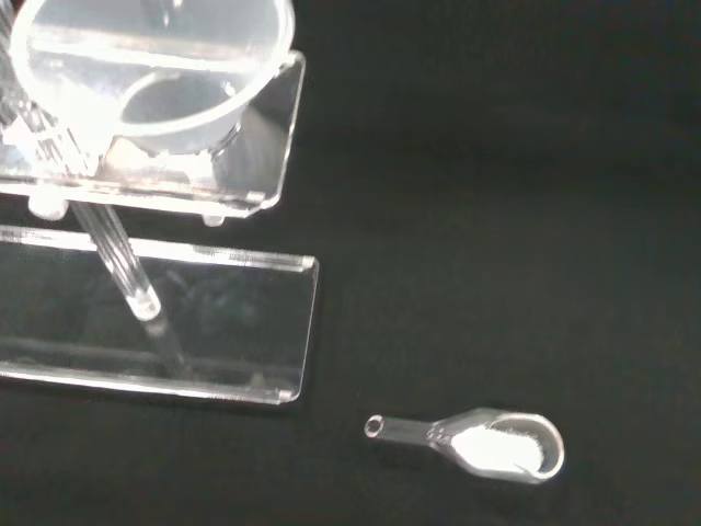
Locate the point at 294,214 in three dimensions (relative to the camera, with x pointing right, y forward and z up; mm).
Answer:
(-40, 453, 34)

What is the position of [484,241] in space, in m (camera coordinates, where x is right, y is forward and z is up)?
(0.087, 0.446, 0.015)

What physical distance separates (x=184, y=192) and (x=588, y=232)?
1.002 ft

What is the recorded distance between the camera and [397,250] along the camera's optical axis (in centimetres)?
44.0

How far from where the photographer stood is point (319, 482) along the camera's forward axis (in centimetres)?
36.4

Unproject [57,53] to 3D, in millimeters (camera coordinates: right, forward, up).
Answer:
(-100, 228, 71)

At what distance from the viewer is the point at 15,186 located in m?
0.239

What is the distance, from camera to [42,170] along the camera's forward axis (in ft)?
0.782

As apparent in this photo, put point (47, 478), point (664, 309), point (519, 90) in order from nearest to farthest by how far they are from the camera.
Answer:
point (47, 478)
point (664, 309)
point (519, 90)

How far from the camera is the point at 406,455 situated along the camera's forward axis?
0.373m

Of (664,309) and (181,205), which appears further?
(664,309)

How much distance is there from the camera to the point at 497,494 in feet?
1.194

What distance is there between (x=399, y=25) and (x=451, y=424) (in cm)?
33.7

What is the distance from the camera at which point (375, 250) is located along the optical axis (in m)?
0.440

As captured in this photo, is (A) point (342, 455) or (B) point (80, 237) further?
(B) point (80, 237)

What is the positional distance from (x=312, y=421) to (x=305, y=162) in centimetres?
18.8

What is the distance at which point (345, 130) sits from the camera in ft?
1.613

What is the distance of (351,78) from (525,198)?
0.165 metres

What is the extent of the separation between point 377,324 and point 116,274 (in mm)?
154

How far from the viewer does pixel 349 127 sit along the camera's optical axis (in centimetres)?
49.4

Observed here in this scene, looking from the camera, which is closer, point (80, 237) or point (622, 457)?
point (622, 457)

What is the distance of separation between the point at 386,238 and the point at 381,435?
0.437 feet

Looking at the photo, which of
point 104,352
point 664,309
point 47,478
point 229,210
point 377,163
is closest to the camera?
point 229,210
